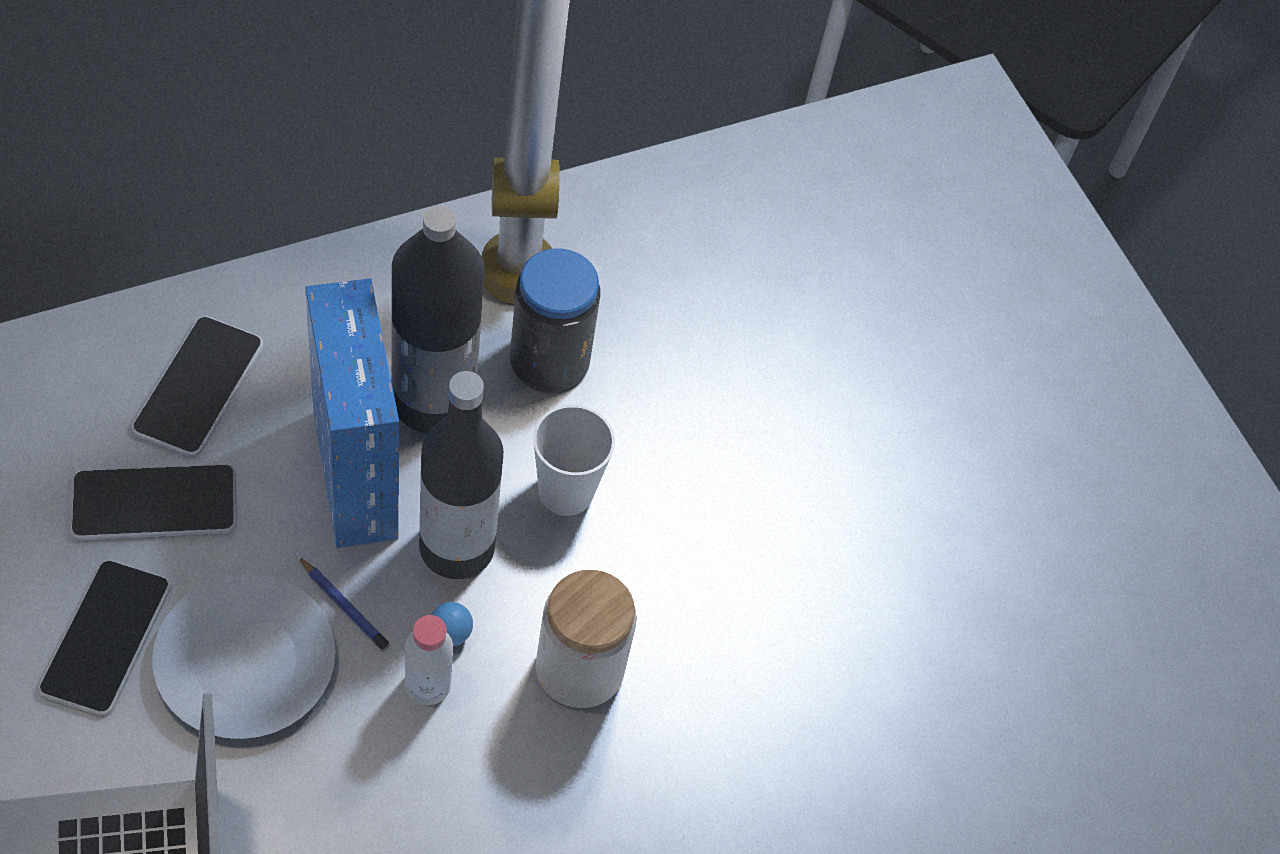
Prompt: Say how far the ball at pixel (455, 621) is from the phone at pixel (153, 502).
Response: Approximately 0.33 m.

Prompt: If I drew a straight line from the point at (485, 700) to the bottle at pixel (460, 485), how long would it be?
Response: Approximately 0.23 m.

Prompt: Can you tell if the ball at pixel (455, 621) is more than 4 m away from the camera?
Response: Nope.

